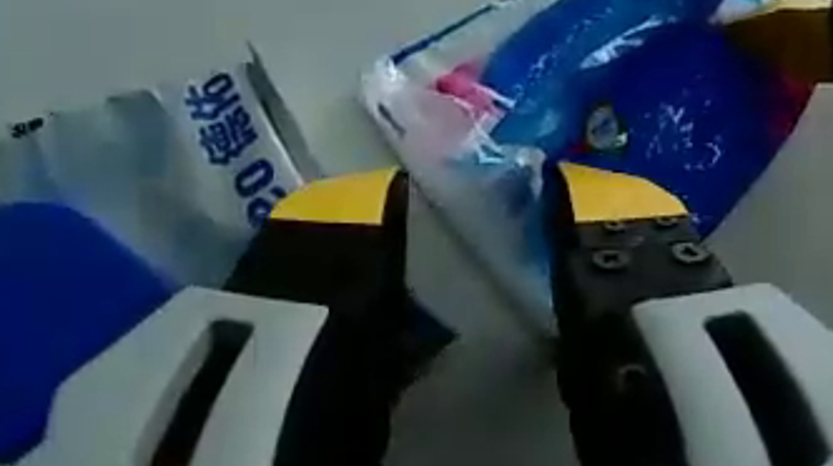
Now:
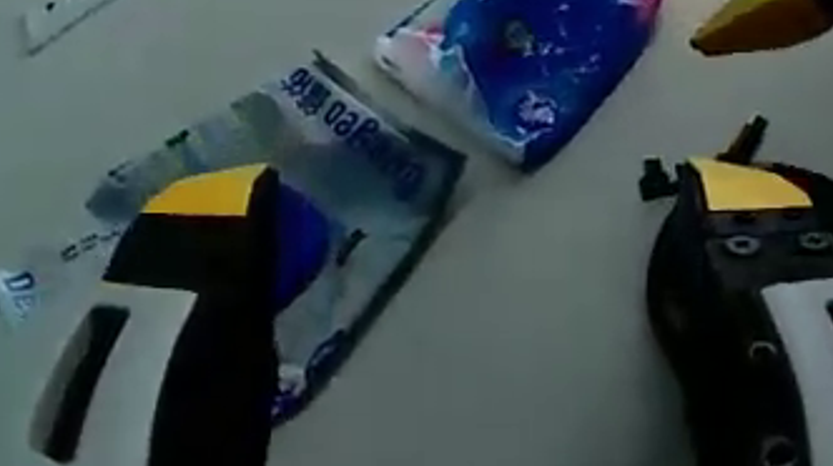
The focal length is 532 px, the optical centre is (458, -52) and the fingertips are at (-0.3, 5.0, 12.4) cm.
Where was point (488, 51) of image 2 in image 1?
[562, 152]
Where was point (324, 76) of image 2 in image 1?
[255, 101]
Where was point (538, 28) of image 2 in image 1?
[633, 124]
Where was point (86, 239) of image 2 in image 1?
out of view
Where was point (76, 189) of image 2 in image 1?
out of view
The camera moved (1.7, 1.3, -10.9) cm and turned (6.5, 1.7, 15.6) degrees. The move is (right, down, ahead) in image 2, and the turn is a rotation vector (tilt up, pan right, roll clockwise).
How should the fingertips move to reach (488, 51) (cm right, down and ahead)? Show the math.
In image 1: (562, 152)
Lens distortion: small
Without the rotation = (562, 152) rotated by (-6.5, -1.7, -15.6) degrees = (612, 186)
Disparity in y = 186 - 51 = 135 px
Pixels from centre = 186 - (-52) = 238 px
Depth = (focal length * move down - pixels from centre * move ahead) / disparity = (532 * 1.3 - 238 * (-10.9)) / 135 = (691.6 - (-2594.2)) / 135 = 3285.8 / 135 = 24.3 cm
Right of the camera = (x - centre x) * depth / focal length = (488 - 458) * 24.3 / 532 = 1.4 cm
Down from the camera = (y - centre y) * depth / focal length = (51 - (-52)) * 24.3 / 532 = 4.7 cm
From the fingertips = (right, down, depth) - fingertips = (1.4, 4.7, 24.3) - (-0.3, 5.0, 12.4) = (1.7, -0.3, 11.9) cm
If I closed now, would that point be between the fingertips? no
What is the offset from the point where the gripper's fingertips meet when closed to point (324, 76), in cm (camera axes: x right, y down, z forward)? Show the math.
In image 1: (255, 101)
Lens distortion: large, but it has little effect on this depth
Without the rotation = (255, 101) rotated by (-6.5, -1.7, -15.6) degrees = (287, 225)
Disparity in y = 225 - 76 = 149 px
Pixels from centre = 225 - (-52) = 277 px
Depth = (focal length * move down - pixels from centre * move ahead) / disparity = (532 * 1.3 - 277 * (-10.9)) / 149 = (691.6 - (-3019.3)) / 149 = 3710.9 / 149 = 24.9 cm
Right of the camera: about -6.6 cm
Down from the camera: about 6.3 cm
From the fingertips = (right, down, depth) - fingertips = (-6.6, 6.3, 24.9) - (-0.3, 5.0, 12.4) = (-6.3, 1.3, 12.5) cm
If I closed now, would that point be between the fingertips? no
